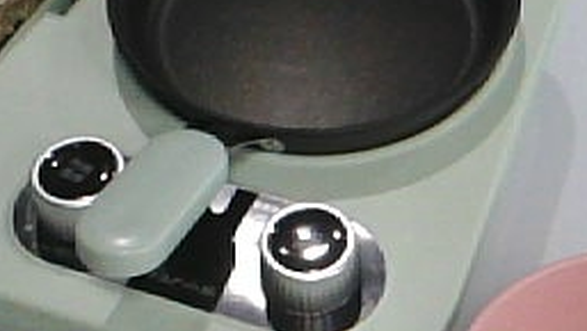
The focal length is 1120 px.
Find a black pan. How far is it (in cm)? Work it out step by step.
Position in the image: (311, 3)
Endpoints: (108, 6), (519, 6)
Apparent size = 519 - 108 = 411 px
Real size ≈ 16.3 cm
Distance from the camera = focal length × real size / apparent size = 1120 × 16.3 / 411 = 44.4 cm
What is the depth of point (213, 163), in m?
0.370
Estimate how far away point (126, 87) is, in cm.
43.7
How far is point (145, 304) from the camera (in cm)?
37.2
